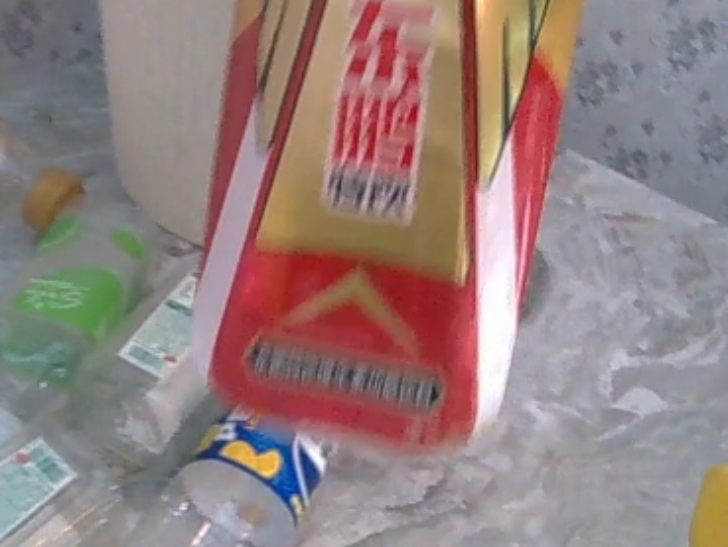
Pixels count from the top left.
### Point [367, 184] or point [150, 226], farther from camera?
point [150, 226]

### Point [582, 245] or point [551, 516], farther from camera?
point [582, 245]

### Point [699, 476] or point [482, 326], farther from camera?
point [699, 476]

### Give an estimate of the distance between point [482, 326] and point [257, 0]. (Unit: centimeters) Leave out the unit.
7.3

